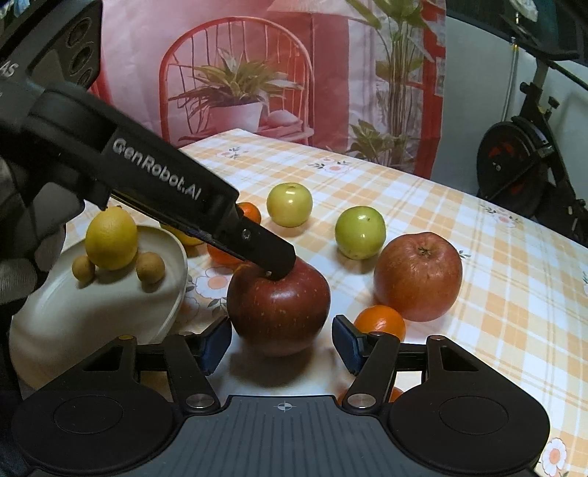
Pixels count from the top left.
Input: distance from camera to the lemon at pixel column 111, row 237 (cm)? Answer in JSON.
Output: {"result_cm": 21.4}
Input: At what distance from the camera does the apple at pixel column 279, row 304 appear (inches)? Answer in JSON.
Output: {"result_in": 4.6}
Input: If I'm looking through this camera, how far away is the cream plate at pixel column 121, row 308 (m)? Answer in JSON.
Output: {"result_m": 0.207}
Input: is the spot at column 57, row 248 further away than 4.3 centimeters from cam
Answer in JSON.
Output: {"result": true}
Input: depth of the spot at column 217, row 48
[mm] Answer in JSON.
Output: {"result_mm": 519}
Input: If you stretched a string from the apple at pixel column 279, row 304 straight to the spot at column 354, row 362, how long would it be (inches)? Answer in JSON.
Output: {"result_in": 1.6}
